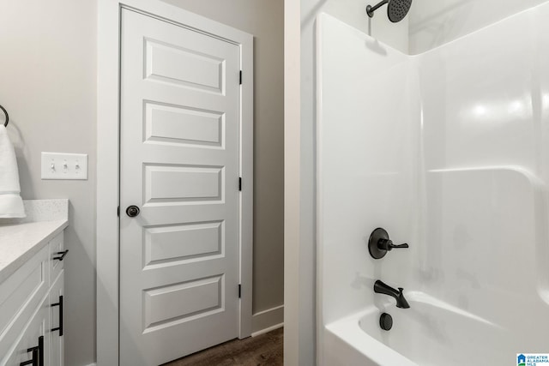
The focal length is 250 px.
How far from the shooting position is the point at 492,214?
3.63 ft

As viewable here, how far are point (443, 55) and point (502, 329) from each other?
4.31ft

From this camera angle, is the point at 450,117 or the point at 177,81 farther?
the point at 177,81

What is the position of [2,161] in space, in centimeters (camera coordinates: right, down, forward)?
(-118, -9, 108)

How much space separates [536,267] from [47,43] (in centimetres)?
246

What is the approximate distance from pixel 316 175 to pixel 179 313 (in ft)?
4.30

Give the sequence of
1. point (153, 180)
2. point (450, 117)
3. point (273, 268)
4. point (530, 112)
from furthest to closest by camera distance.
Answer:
1. point (273, 268)
2. point (153, 180)
3. point (450, 117)
4. point (530, 112)

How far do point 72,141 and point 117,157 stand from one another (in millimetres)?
224

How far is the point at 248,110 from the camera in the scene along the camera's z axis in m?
1.84

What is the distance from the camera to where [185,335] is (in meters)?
1.62

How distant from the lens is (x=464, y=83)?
4.02 ft

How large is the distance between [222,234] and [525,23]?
1.90 m

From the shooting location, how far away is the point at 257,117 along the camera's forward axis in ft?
6.29

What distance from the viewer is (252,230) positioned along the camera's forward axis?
1.87 metres

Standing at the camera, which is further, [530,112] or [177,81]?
[177,81]

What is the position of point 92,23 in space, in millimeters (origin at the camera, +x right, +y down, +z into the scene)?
(-1002, -877, 1366)

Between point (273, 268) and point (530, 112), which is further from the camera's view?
point (273, 268)

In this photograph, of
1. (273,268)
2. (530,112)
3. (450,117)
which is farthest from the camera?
(273,268)

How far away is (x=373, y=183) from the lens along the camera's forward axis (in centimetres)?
120

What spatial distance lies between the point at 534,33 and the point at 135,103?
1943mm

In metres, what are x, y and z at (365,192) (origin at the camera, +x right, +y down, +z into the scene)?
(0.43, 0.04, 1.17)

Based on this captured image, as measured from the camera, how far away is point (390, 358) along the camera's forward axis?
0.78 meters

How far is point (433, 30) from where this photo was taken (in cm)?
139
